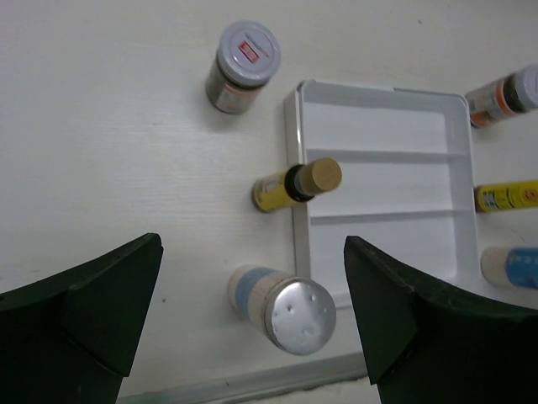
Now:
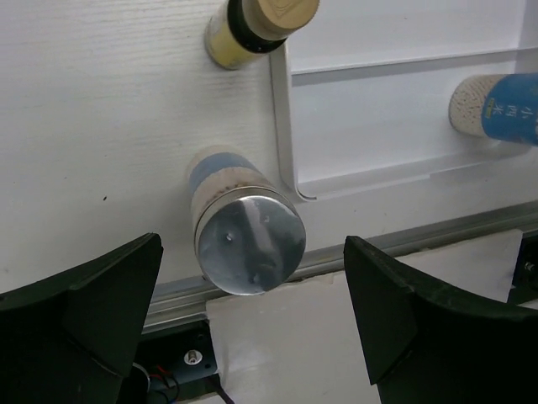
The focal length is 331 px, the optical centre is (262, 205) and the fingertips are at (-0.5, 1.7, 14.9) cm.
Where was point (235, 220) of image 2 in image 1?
[294, 296]
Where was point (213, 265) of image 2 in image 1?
[281, 325]
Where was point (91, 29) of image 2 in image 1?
[180, 182]
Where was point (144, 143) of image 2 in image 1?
[201, 259]
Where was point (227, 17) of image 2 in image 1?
[284, 179]
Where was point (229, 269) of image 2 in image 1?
[291, 328]
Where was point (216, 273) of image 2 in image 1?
[283, 331]
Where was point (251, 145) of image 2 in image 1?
[277, 266]
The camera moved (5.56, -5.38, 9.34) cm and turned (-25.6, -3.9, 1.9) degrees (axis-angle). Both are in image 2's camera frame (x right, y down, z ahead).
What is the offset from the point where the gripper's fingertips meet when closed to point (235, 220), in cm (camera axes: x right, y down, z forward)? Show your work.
In image 1: (294, 296)
Lens distortion: small
Corrected for the turn = (294, 296) rotated by (25.6, 3.9, -1.9) degrees = (317, 144)
Disparity in x = 317 − 235 = 82 px
Pixels from centre = 317 − 262 = 55 px
Depth = (focal length × move right − pixels from centre × move ahead) / disparity = (331 × 5.56 − 55 × 9.34) / 82 = (1840.36 − 513.7) / 82 = 1326.66 / 82 = 16.2 cm
Right of the camera = (x − centre x) × depth / focal length = (235 − 262) × 16.2 / 331 = -1.3 cm
Down from the camera = (y − centre y) × depth / focal length = (220 − 205) × 16.2 / 331 = 0.7 cm
Offset = (right, down, depth) − fingertips = (-1.3, 0.7, 16.2) − (-0.5, 1.7, 14.9) = (-0.8, -1.0, 1.3) cm
Between the fingers? no
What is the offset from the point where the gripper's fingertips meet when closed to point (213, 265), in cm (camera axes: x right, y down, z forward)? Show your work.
In image 1: (281, 325)
Lens distortion: small
Corrected for the turn = (281, 325) rotated by (25.6, 3.9, -1.9) degrees = (304, 171)
Disparity in y = 171 − 265 = -94 px
Pixels from centre = 171 − 205 = -34 px
Depth = (focal length × move down − pixels from centre × move ahead) / disparity = (331 × (-5.38) − (-34) × 9.34) / (-94) = (-1780.78 − (-317.56)) / (-94) = -1463.22 / (-94) = 15.6 cm
Right of the camera = (x − centre x) × depth / focal length = (213 − 262) × 15.6 / 331 = -2.3 cm
Down from the camera = (y − centre y) × depth / focal length = (265 − 205) × 15.6 / 331 = 2.8 cm
Offset = (right, down, depth) − fingertips = (-2.3, 2.8, 15.6) − (-0.5, 1.7, 14.9) = (-1.8, 1.1, 0.7) cm
Between the fingers? maybe
